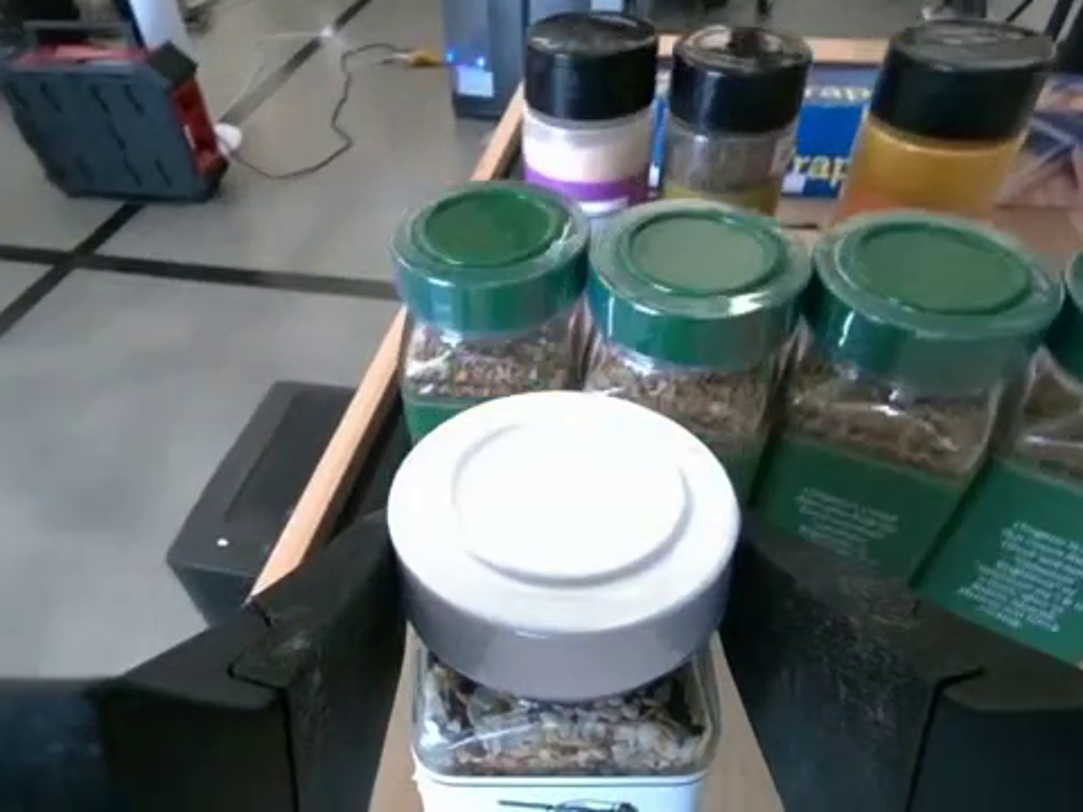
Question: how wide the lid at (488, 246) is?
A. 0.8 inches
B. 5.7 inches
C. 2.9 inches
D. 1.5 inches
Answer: D. 1.5 inches

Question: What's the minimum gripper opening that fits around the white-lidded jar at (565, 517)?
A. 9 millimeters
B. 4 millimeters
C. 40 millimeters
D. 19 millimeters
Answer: C. 40 millimeters

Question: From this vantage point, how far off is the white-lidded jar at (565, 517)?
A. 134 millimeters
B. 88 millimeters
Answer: B. 88 millimeters

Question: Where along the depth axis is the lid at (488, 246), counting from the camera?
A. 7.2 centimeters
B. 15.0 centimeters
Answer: B. 15.0 centimeters

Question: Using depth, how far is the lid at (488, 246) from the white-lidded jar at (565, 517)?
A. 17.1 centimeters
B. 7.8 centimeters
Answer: B. 7.8 centimeters

